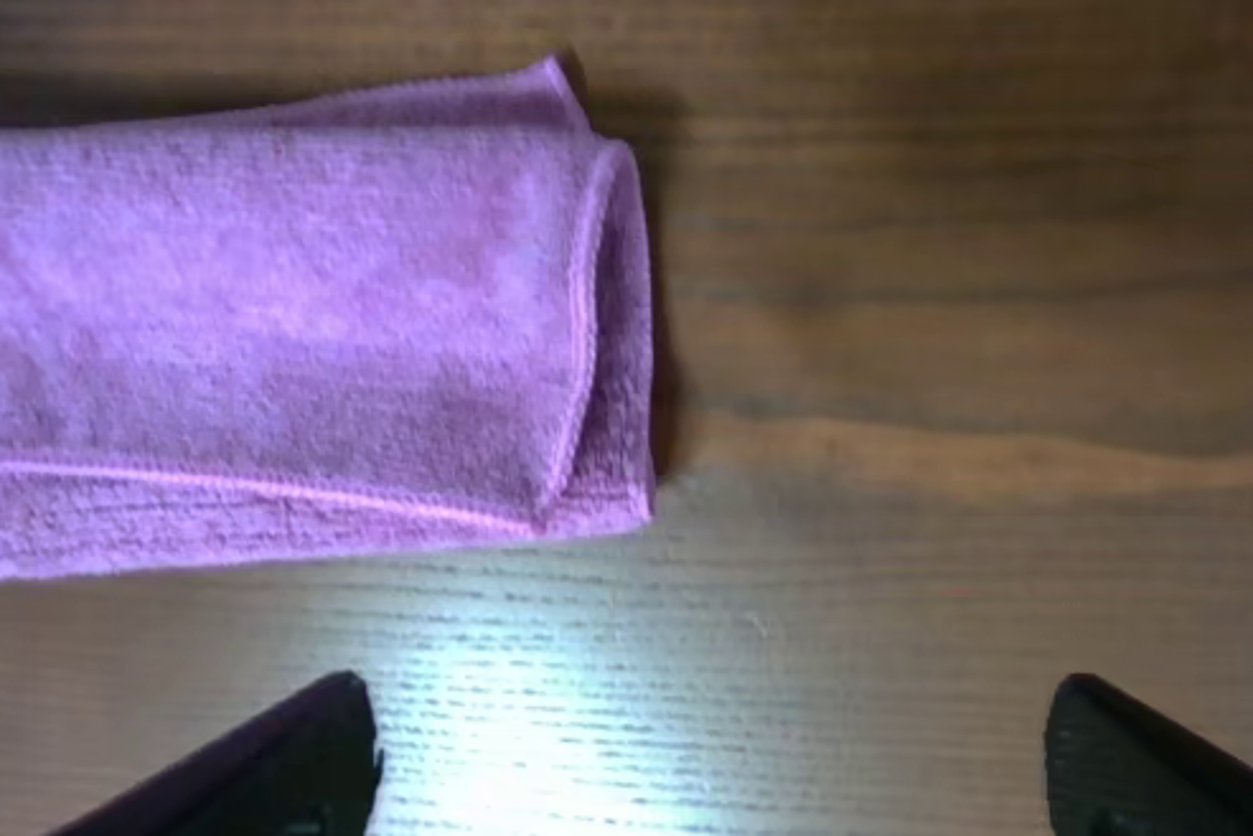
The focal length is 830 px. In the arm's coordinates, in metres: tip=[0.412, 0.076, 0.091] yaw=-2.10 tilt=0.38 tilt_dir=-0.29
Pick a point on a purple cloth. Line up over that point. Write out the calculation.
Purple cloth: at (278, 318)
Spot straight below the gripper: (743, 561)
Offset right in the picture ≈ -0.100 m
Offset up in the picture ≈ 0.056 m
Picture right, in the arm's axes = (cos(yaw), sin(yaw)) = (cos(-2.10), sin(-2.10)) = (-0.505, -0.863)
Picture up, in the arm's axes = (-sin(yaw), cos(yaw)) = (0.863, -0.505)
Move = offset right × picture right + offset up × picture up = -0.100 × (-0.505, -0.863) + 0.056 × (0.863, -0.505) = (0.099, 0.058) m
Target = tip + move = (0.412, 0.076) + (0.099, 0.058) = (0.511, 0.134) m
Distance to move = √(0.099² + 0.058²) = 0.115 m
Lined up before moving (within 0.02 m)? 0.115 ≥ 0.02, so no
